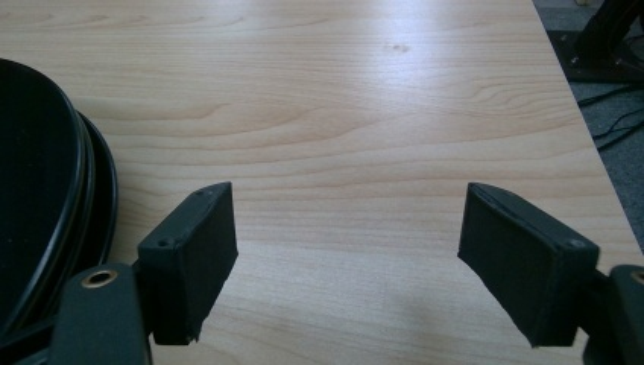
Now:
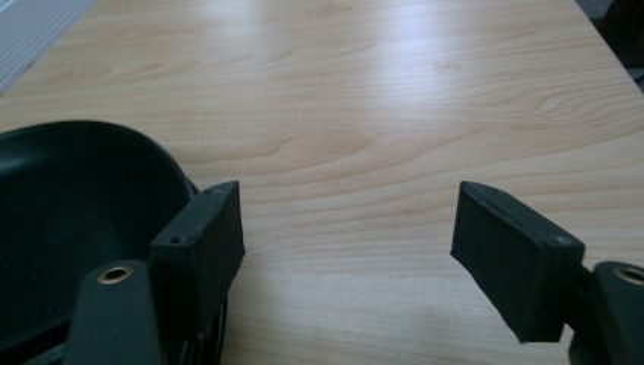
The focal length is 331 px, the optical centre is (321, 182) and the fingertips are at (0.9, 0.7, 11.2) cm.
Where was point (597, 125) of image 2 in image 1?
[524, 118]
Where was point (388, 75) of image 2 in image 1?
[335, 50]
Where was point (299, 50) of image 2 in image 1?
[253, 17]
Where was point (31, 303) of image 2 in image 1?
out of view
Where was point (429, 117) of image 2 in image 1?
[366, 95]
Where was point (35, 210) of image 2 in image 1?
out of view
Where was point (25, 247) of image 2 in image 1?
out of view
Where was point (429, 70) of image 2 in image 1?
[376, 50]
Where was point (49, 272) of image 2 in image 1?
out of view
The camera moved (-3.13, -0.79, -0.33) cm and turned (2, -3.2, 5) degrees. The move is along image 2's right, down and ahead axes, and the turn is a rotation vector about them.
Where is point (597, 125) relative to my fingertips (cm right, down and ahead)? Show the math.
Match in image 1: (524, 118)
Lens distortion: small
With the camera's turn undone = (524, 118) rotated by (-2, 3.2, -5) degrees = (543, 109)
Parallax in x = 543 - 597 = -54 px
Pixels from centre = 543 - 321 = 222 px
Depth = (focal length * move right - pixels from centre * move ahead) / parallax = (331 * (-3.13) - 222 * (-0.33)) / (-54) = (-1036.03 - (-73.26)) / (-54) = -962.77 / (-54) = 17.8 cm
Right of the camera ≈ 15.0 cm
Down from the camera ≈ -3.1 cm
Offset = (right, down, depth) - fingertips = (15.0, -3.1, 17.8) - (0.9, 0.7, 11.2) = (14.1, -3.8, 6.6) cm
Is that point where the fingertips would close? no
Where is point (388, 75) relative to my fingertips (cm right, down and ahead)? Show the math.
Match in image 1: (335, 50)
Lens distortion: small
With the camera's turn undone = (335, 50) rotated by (-2, 3.2, -5) degrees = (342, 61)
Parallax in x = 342 - 388 = -46 px
Pixels from centre = 342 - 321 = 21 px
Depth = (focal length * move right - pixels from centre * move ahead) / parallax = (331 * (-3.13) - 21 * (-0.33)) / (-46) = (-1036.03 - (-6.93)) / (-46) = -1029.1 / (-46) = 22.4 cm
Right of the camera = (x - centre x) * depth / focal length = (388 - 321) * 22.4 / 331 = 4.5 cm
Down from the camera = (y - centre y) * depth / focal length = (75 - 182) * 22.4 / 331 = -7.2 cm
Offset = (right, down, depth) - fingertips = (4.5, -7.2, 22.4) - (0.9, 0.7, 11.2) = (3.6, -7.9, 11.2) cm
Is that point where the fingertips would close? no
